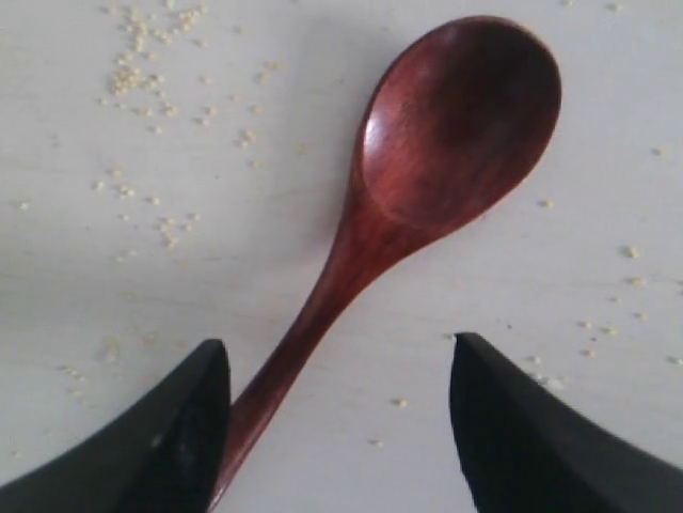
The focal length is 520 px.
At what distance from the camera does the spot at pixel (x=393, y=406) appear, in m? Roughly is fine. 0.15 meters
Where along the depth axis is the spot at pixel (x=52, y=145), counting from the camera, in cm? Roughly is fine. 14 centimeters
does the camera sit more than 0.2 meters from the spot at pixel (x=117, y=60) no
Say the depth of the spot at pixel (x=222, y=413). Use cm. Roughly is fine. 11 centimeters
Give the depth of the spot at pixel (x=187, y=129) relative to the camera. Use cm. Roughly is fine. 14 centimeters
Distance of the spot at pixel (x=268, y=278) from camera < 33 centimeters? yes
